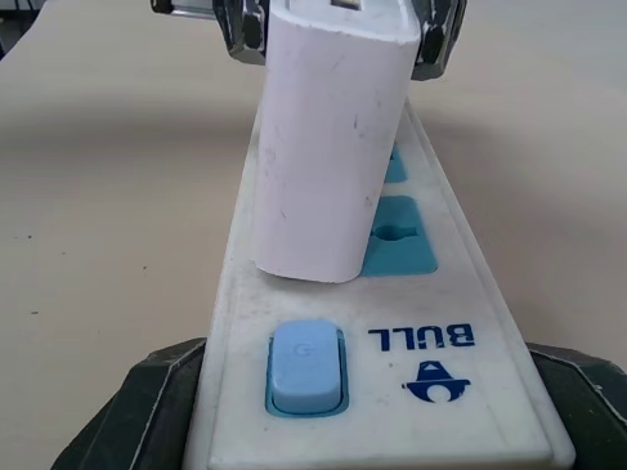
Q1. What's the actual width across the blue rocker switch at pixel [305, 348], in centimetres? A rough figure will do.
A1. 1

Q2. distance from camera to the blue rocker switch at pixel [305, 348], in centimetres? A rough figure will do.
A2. 8

